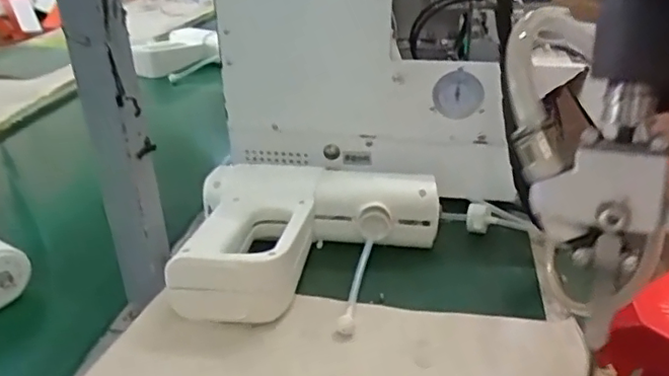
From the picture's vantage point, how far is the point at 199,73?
3.590 feet

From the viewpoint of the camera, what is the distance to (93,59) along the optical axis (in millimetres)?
373

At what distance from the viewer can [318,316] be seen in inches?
17.20

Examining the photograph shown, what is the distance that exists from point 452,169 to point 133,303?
0.32m

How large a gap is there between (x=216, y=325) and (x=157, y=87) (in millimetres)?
724

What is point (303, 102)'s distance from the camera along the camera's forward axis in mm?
567

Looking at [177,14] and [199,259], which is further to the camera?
[177,14]

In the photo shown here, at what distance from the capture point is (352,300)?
1.482 feet

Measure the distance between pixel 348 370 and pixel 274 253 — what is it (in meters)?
0.10

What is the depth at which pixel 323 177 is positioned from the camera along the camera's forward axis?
520mm

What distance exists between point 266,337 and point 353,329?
0.06 m

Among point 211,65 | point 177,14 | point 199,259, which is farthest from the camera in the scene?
point 177,14

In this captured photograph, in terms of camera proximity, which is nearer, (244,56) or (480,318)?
(480,318)

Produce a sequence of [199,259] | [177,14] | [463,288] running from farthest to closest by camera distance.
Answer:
[177,14] → [463,288] → [199,259]

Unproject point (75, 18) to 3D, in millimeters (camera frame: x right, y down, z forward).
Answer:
(-161, -105, 360)

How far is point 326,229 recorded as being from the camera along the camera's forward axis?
0.52m

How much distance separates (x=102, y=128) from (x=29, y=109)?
593 millimetres

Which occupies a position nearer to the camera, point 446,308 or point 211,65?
point 446,308

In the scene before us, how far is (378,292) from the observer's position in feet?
1.53

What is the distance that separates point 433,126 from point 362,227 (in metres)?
0.12

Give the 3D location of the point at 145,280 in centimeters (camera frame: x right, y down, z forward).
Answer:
(-14.6, 7.1, 44.9)

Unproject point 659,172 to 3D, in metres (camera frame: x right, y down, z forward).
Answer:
(0.090, -0.004, 0.163)

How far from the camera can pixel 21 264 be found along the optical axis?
0.48 m
